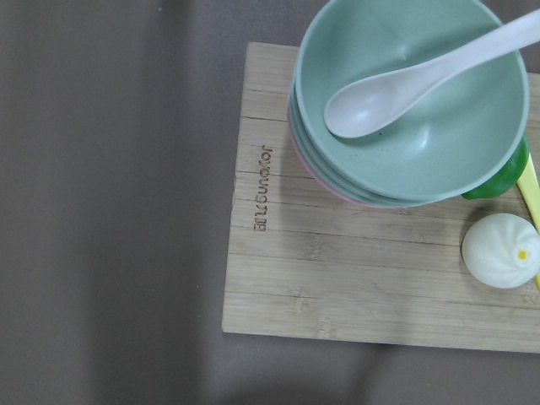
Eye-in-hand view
depth to pixel x=467, y=196: 30.2 centimeters
camera range to pixel x=132, y=102: 32.8 centimeters
pixel x=88, y=207 camera distance: 32.4 centimeters
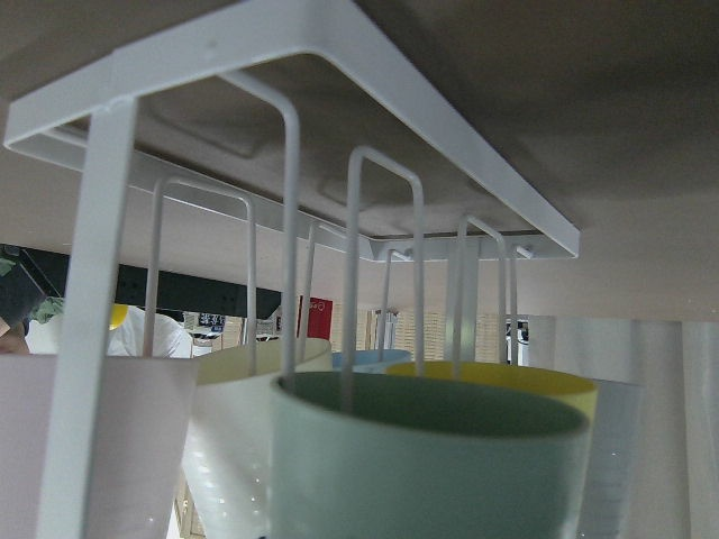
depth to pixel x=379, y=500: 9.6 centimeters
camera range to pixel x=278, y=521: 11.4 centimeters
pixel x=229, y=184 camera distance: 23.8 centimeters
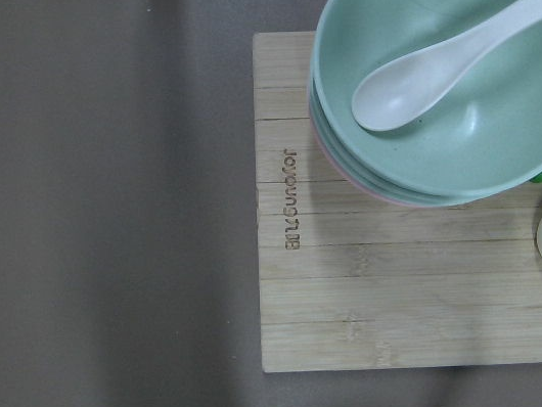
depth to pixel x=413, y=198: 24.0 centimeters
camera range to pixel x=180, y=366: 33.9 centimeters
pixel x=399, y=164 camera distance: 26.3 centimeters
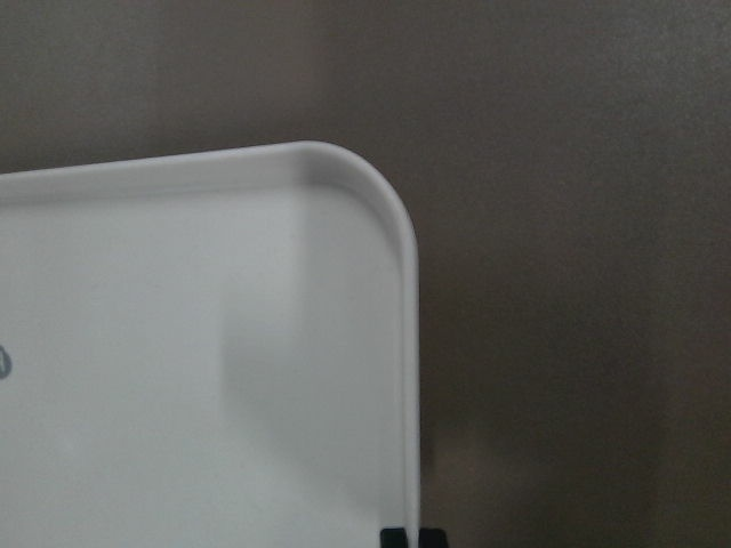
depth to pixel x=594, y=88: 18.3 centimeters
camera range to pixel x=194, y=120: 24.5 centimeters
pixel x=474, y=82 camera distance: 19.8 centimeters
